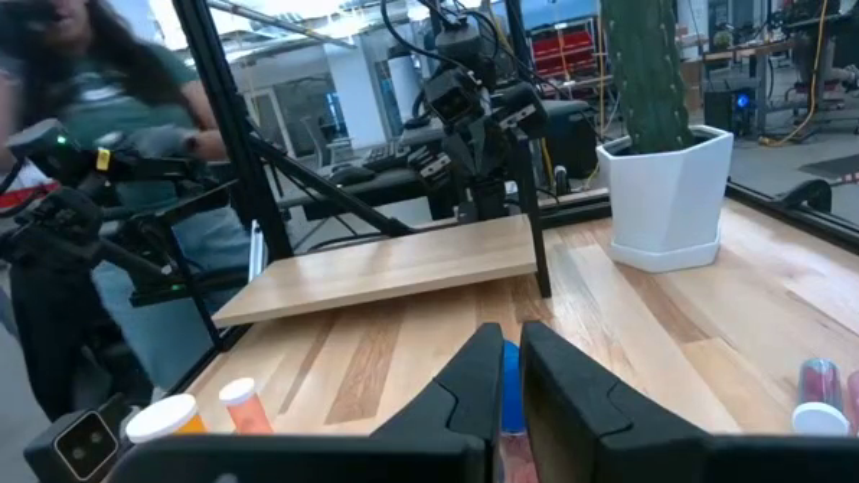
### Tell me whether the small bottle at pixel (238, 397) is left or right of the end effector.
left

### Given the wrist camera frame, should the end effector be moved up or down to point directly at the small bottle at pixel (238, 397)?
down

### How much should the hand move up or down, in its own frame, to line up with the cap at pixel (817, 420)? (Unit: metres) A rough figure will do.
0.13 down

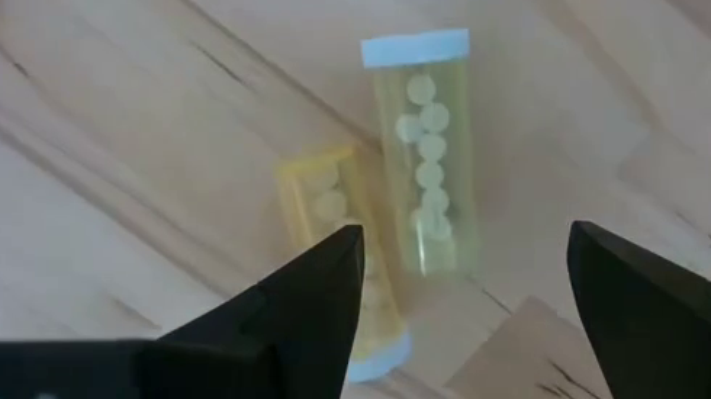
### Tell me whether the pale yellowish bottle at pixel (415, 60) is left or right of the end effector.
left

### Given the wrist camera frame, should the end effector be moved up or down to point directly at the pale yellowish bottle at pixel (415, 60)?
up

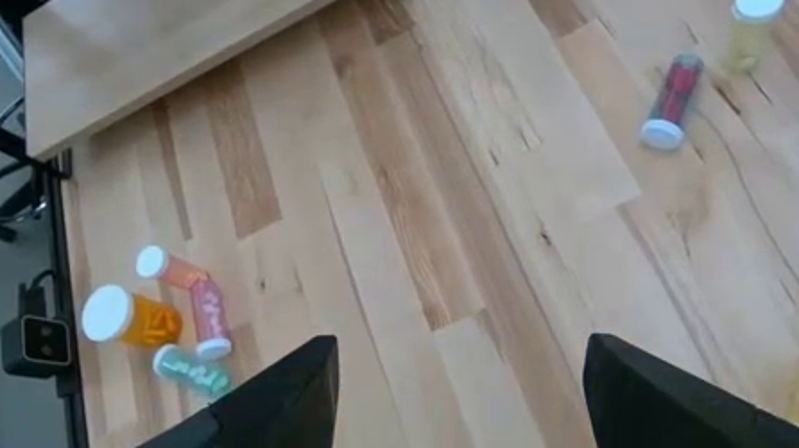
### Tell me whether the white cap at pixel (106, 318) is left or right of the end effector.
left

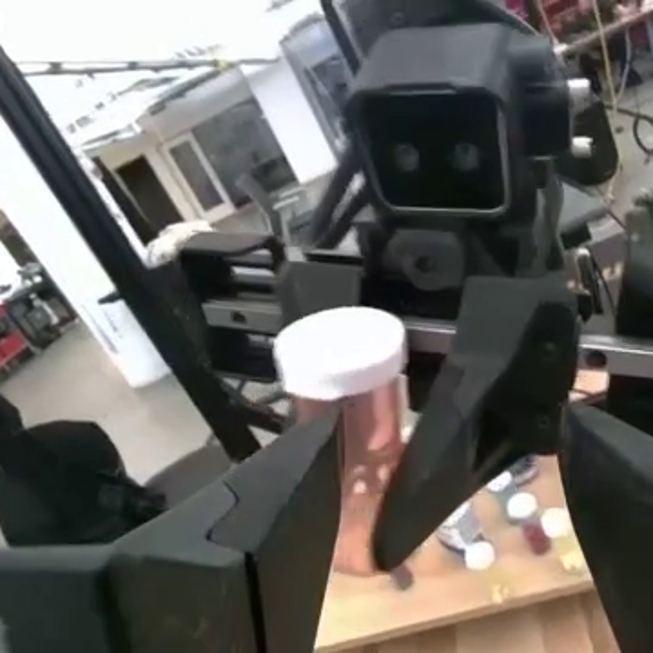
### Tell me whether the white cap at pixel (340, 350) is left or right of the end effector.
left

